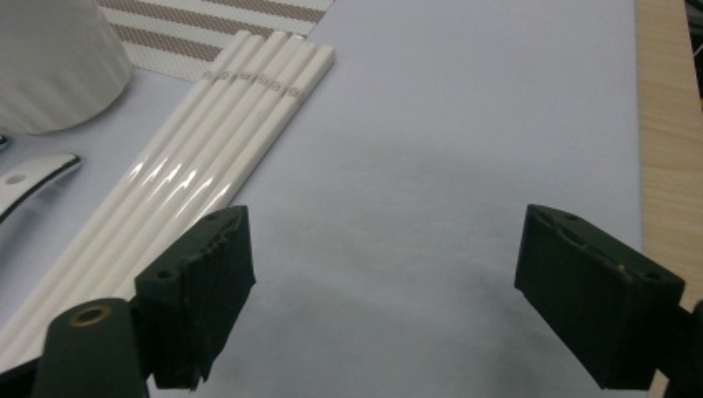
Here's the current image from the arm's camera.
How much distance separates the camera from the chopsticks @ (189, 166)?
13.7 centimetres

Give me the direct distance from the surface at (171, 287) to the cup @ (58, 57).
12.5 centimetres

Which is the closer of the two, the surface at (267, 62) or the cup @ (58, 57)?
the cup @ (58, 57)

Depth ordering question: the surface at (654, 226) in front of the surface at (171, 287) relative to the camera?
no

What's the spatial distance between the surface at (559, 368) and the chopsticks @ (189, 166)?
13.9 centimetres

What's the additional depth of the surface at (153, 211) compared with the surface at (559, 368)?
2.8 centimetres

